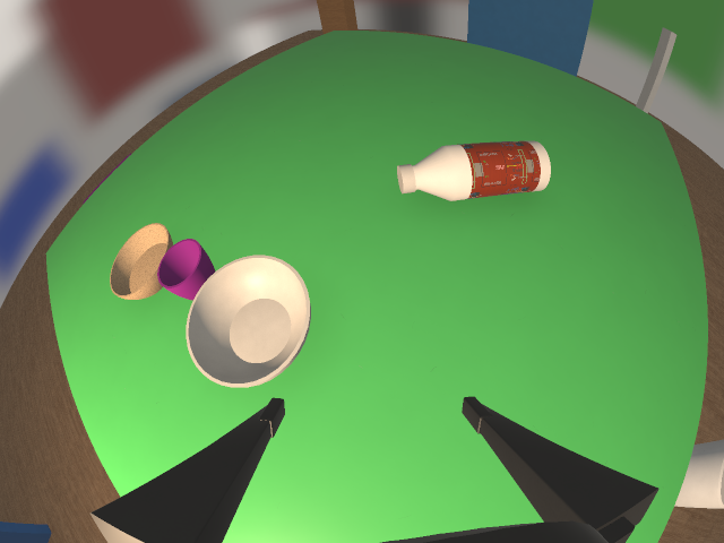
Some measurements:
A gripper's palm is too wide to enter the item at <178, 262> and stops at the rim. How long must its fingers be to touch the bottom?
About 4.4 centimeters

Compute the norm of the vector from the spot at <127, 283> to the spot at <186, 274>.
About 11.0 centimeters

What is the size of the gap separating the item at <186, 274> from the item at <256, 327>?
About 1.1 centimeters

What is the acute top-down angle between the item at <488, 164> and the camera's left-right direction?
About 8°

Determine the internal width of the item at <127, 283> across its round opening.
About 10.2 centimeters

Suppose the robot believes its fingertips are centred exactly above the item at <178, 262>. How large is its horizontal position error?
About 23.2 centimeters

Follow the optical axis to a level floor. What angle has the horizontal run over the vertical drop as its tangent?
About 31°

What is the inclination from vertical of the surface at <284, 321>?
About 88°

